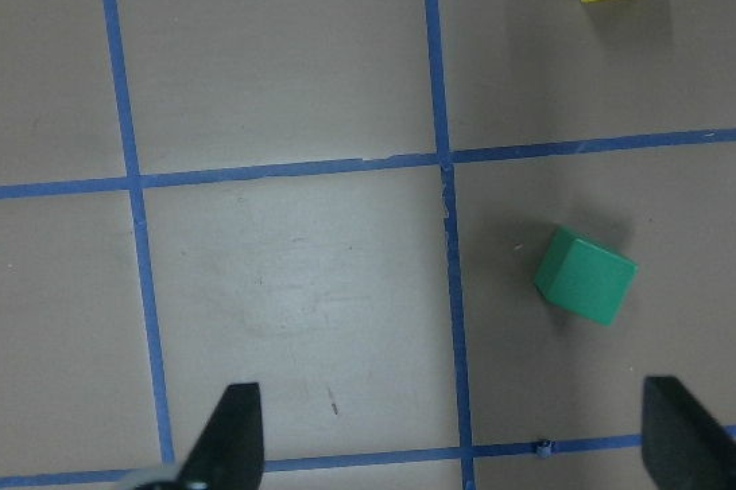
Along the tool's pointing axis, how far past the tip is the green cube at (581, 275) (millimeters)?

274 mm more.

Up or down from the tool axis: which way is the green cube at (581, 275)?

Move the gripper down.

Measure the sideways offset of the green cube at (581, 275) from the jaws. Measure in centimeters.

Something like 11.3 cm right.

